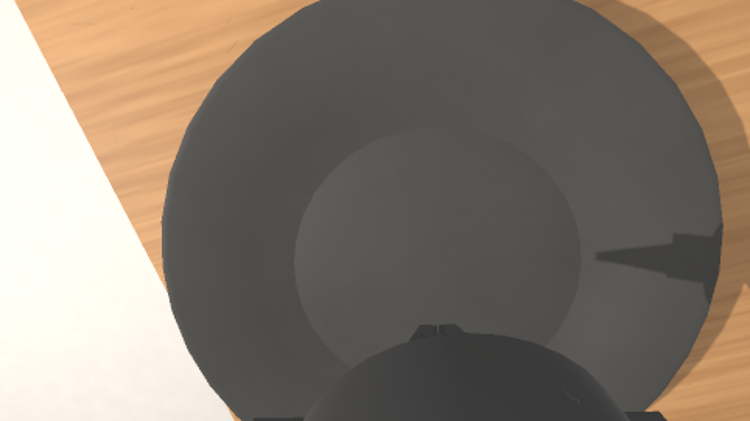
Does point <227, 123> lie left or right of the jaws?
Left
How much must you move, and which ways, to put your fingers on the plate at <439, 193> in cm?
Right by 0.5 centimetres / up by 3.9 centimetres / forward by 6.6 centimetres
If the hand keeps moving straight where it points, how far until the fingertips are level with point <101, 126> in cm?
Approx. 7.4 centimetres
